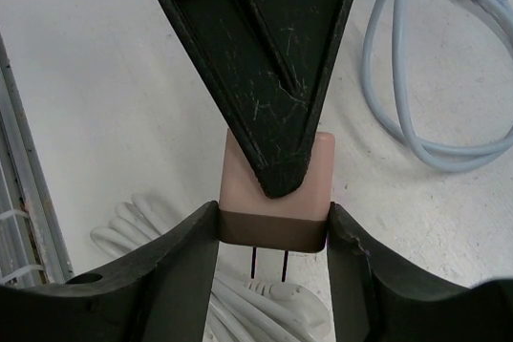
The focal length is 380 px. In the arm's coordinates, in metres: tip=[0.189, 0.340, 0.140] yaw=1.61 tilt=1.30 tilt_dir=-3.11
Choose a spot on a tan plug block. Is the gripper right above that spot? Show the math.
Tan plug block: at (289, 223)
Where the gripper would land: (272, 212)
Error right in the picture ≈ 0.007 m
Error up in the picture ≈ -0.008 m
Picture right, in the arm's axes = (cos(yaw), sin(yaw)) = (cos(1.61), sin(1.61)) = (-0.039, 0.999)
Picture up, in the arm's axes = (-sin(yaw), cos(yaw)) = (-0.999, -0.039)
Move = error right · picture right + error up · picture up = 0.007 · (-0.039, 0.999) + (-0.008) · (-0.999, -0.039) = (0.008, 0.007) m
Goal = tip + move = (0.189, 0.340) + (0.008, 0.007) = (0.197, 0.347) m
Distance to move = √(0.008² + 0.007²) = 0.011 m
Lined up (within 0.02 m)? 0.011 < 0.02, so yes
